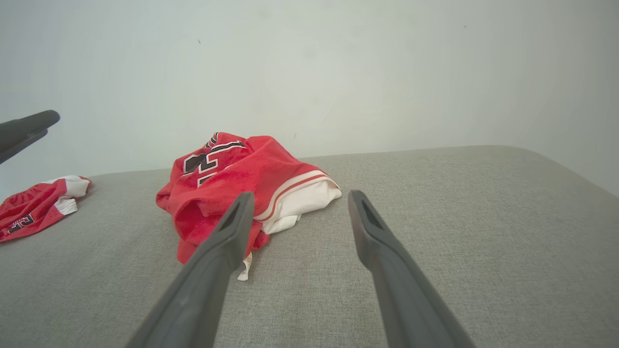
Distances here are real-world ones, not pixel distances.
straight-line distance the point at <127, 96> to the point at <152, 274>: 603 mm
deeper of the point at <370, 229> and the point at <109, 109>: the point at <109, 109>
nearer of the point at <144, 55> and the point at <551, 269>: the point at <551, 269>
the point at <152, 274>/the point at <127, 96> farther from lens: the point at <127, 96>
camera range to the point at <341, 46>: 508 mm
